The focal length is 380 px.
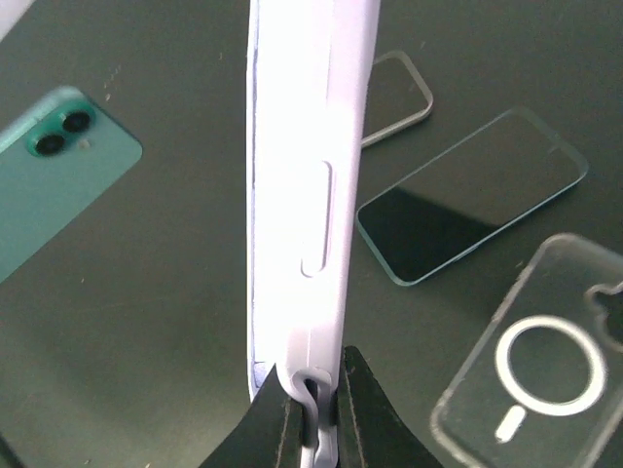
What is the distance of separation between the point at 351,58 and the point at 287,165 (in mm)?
16

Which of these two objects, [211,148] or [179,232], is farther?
[211,148]

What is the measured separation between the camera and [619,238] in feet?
0.778

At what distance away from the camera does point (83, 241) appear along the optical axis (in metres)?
0.367

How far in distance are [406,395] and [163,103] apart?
0.359 metres

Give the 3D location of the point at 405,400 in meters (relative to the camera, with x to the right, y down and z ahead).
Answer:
(0.062, 0.105, 0.241)

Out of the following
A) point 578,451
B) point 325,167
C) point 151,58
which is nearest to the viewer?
point 325,167

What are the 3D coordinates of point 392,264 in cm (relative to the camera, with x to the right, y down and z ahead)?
(6.0, 2.1, 26.7)

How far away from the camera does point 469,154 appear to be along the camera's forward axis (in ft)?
0.913

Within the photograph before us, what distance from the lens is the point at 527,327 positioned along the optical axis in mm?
235

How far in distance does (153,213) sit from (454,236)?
262mm

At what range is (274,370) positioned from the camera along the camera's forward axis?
7.7 cm

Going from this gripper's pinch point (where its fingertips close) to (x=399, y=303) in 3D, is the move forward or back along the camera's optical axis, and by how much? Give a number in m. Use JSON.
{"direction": "forward", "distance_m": 0.167}

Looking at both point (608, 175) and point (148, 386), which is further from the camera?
point (148, 386)

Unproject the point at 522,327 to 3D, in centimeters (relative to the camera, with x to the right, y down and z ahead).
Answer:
(13.4, 5.7, 23.6)

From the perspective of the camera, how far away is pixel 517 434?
21.8cm

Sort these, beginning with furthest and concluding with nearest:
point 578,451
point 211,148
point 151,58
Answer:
point 151,58
point 211,148
point 578,451

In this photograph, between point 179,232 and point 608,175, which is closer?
point 608,175

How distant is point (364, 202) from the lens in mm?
294

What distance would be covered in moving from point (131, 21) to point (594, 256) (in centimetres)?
53.8

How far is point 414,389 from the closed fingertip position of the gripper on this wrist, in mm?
173

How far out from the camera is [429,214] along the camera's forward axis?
272 mm

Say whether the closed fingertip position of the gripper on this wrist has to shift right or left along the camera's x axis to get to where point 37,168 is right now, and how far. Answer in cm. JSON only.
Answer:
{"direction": "left", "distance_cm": 14.9}

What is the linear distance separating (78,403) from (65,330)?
2.62 inches

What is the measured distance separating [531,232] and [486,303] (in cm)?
5.8

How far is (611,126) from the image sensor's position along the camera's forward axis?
10.29 inches

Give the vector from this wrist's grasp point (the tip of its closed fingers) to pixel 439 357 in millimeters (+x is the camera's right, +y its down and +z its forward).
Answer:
(82, 45, 148)
